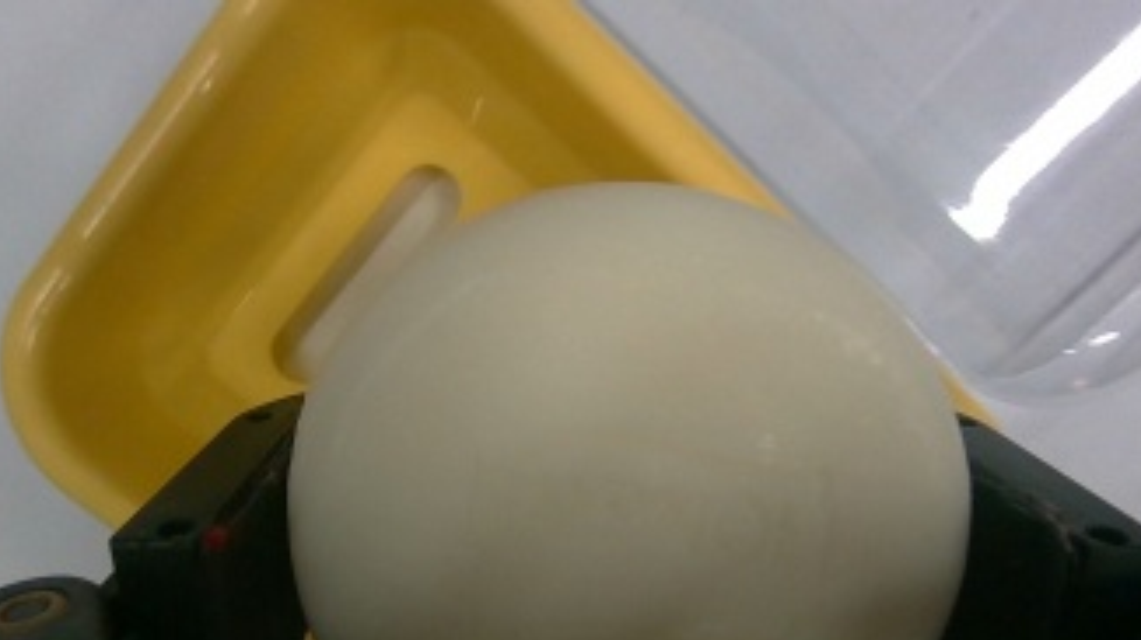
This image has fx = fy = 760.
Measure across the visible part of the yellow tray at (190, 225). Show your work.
Actual size ~ 8.6 cm
Edges: (4, 342), (620, 49)
Apparent size = sqrt((620 - 4)**2 + (342 - 49)**2) = 682 px
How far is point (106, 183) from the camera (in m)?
0.09
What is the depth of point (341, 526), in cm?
7.1
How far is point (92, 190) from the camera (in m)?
0.09
